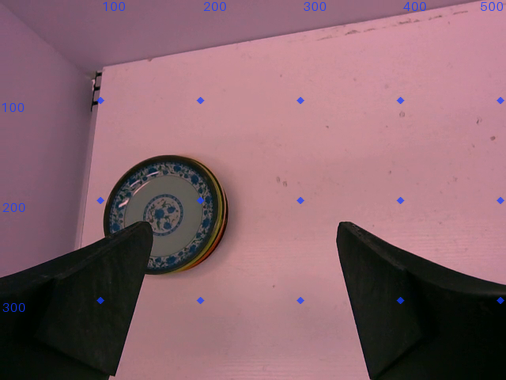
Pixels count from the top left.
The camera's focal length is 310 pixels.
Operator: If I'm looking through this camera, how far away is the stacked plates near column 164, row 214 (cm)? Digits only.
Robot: 39.0
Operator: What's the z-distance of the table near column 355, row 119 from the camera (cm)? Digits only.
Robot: 41.3
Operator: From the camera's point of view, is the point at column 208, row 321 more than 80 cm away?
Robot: No.
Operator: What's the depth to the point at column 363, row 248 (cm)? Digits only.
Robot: 11.3
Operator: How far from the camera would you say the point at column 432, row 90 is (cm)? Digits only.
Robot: 40.2
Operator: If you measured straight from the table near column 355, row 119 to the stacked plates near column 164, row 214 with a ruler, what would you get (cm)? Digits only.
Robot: 28.0
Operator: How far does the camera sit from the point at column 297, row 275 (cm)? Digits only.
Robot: 37.6
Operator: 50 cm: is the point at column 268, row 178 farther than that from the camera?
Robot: No.
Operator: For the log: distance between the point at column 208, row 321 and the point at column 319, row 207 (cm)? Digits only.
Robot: 19.9
